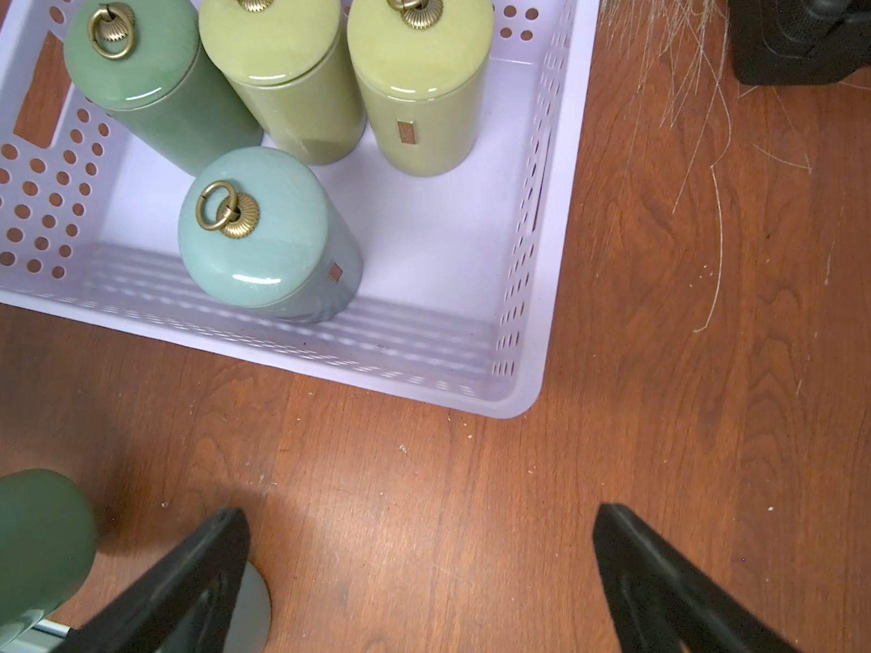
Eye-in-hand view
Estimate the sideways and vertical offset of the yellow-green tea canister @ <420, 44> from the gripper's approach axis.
0.005 m left, 0.123 m up.
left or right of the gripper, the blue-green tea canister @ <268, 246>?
Left.
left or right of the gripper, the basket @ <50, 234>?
Left.
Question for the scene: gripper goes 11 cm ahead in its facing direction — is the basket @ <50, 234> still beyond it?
Yes.
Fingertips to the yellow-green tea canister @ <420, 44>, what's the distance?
Roughly 0.203 m.
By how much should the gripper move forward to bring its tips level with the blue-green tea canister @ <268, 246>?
Roughly 0.110 m.
